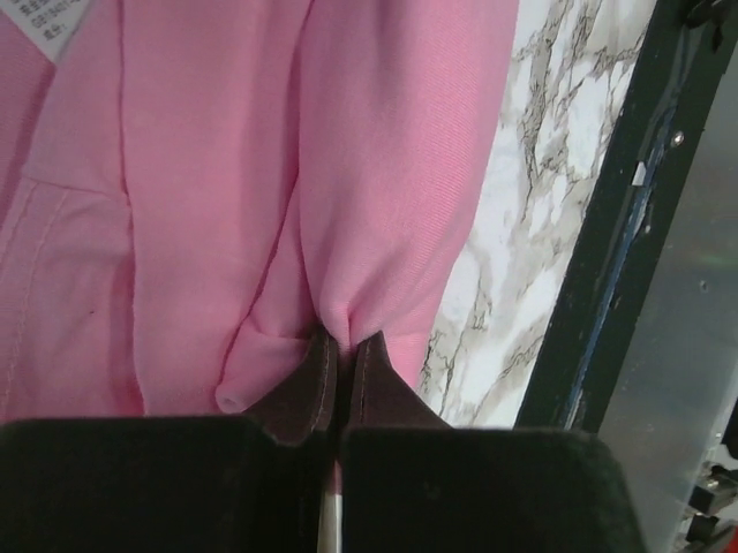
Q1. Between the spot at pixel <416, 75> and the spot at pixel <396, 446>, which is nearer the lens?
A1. The spot at pixel <396, 446>

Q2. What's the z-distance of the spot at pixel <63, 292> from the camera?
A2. 0.12m

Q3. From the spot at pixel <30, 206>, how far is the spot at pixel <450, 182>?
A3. 0.11m

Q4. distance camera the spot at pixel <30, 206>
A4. 0.11m

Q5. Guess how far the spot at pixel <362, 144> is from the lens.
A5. 0.12m

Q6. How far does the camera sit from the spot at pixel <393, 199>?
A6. 0.12m

